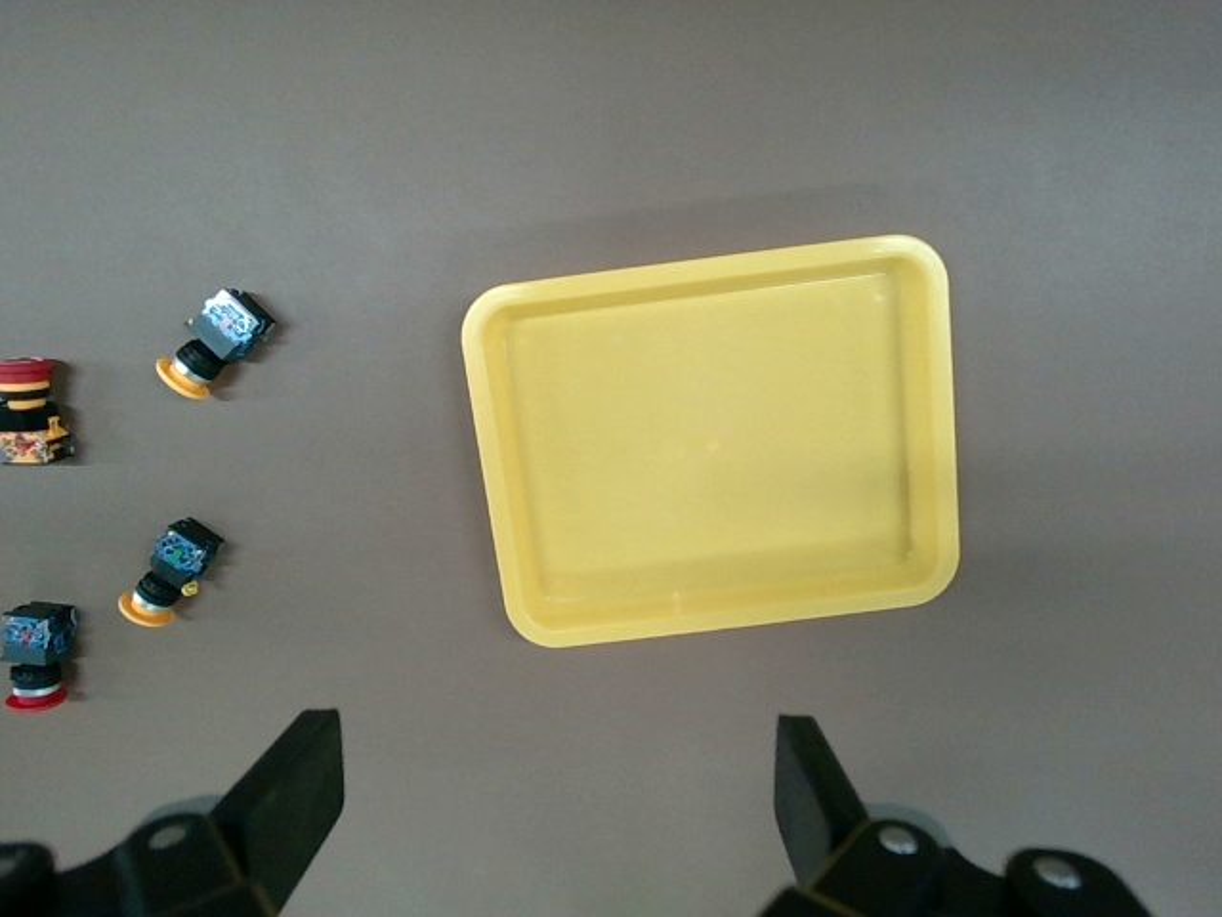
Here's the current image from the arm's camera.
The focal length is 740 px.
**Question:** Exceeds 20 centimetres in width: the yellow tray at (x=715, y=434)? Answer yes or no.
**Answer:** yes

